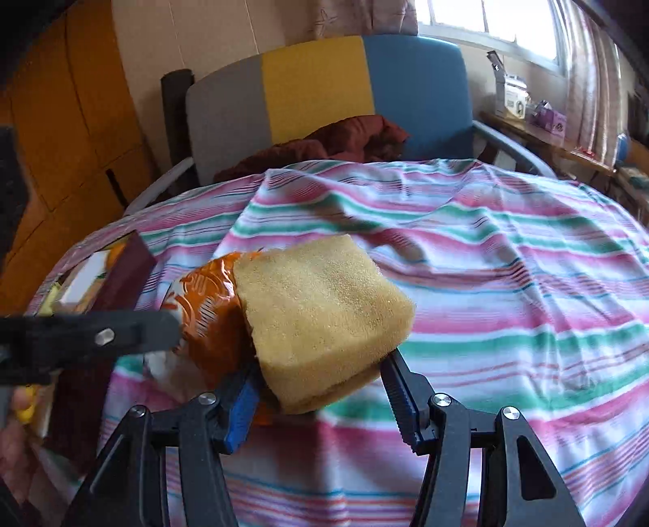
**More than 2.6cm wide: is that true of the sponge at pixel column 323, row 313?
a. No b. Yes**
b.

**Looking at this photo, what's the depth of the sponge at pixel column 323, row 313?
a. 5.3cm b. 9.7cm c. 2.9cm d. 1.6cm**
b.

